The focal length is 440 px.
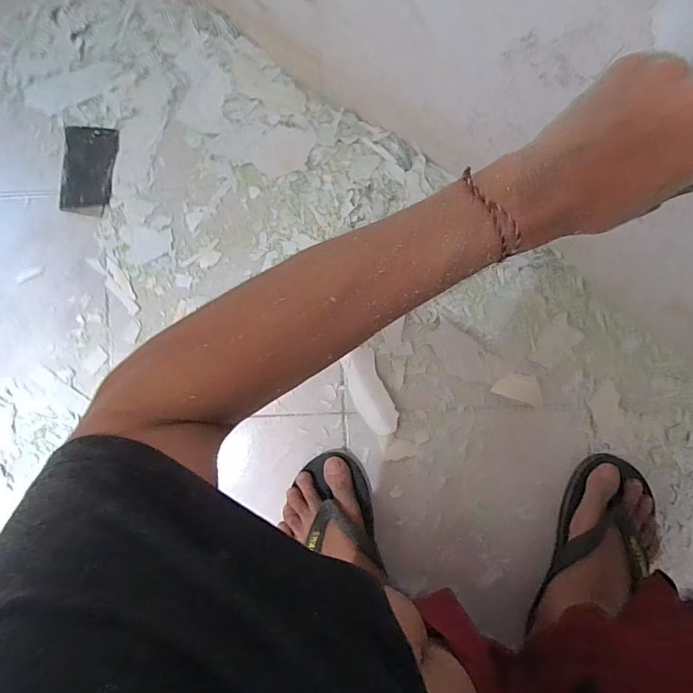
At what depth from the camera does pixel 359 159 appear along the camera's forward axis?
543 mm

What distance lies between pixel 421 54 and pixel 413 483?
45.3cm

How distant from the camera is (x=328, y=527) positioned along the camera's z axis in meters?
0.500

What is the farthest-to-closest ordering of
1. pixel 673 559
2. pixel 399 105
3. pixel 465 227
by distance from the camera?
pixel 673 559 > pixel 399 105 > pixel 465 227

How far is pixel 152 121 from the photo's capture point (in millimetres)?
565

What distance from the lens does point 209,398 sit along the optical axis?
19.7cm

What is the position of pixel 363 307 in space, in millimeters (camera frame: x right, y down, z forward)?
(9, -20, 222)

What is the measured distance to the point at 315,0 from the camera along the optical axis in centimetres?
41.9

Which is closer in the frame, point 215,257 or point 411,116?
point 411,116

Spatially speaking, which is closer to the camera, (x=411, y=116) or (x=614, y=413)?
(x=411, y=116)

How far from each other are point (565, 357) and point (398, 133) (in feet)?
1.115

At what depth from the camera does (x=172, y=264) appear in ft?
1.845

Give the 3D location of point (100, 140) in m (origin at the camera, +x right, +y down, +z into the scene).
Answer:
(-0.317, -0.266, 0.568)

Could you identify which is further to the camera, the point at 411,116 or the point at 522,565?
the point at 522,565

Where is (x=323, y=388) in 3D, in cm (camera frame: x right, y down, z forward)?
(-2.9, 5.2, 55.0)

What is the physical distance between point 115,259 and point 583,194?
54.0 cm

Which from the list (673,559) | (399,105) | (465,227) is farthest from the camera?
(673,559)

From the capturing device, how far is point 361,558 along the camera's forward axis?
0.487 metres

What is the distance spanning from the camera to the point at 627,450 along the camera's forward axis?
53.5 centimetres

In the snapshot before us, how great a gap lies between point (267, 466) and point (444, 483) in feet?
0.722

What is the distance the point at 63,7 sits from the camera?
0.561 m

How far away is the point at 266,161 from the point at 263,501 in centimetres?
42.7

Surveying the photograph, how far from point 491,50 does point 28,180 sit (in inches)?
22.58
